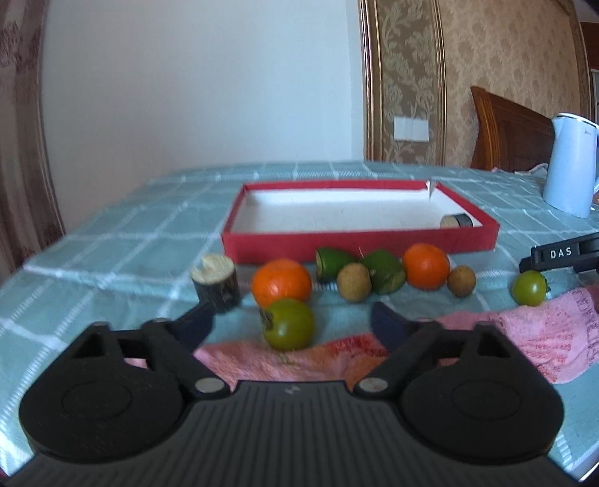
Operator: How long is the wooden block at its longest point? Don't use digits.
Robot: Five centimetres.
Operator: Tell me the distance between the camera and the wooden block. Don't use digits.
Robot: Nineteen centimetres.
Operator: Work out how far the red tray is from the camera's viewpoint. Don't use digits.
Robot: Twenty-five centimetres.
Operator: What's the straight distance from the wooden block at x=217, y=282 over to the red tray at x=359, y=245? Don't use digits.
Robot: Thirteen centimetres.
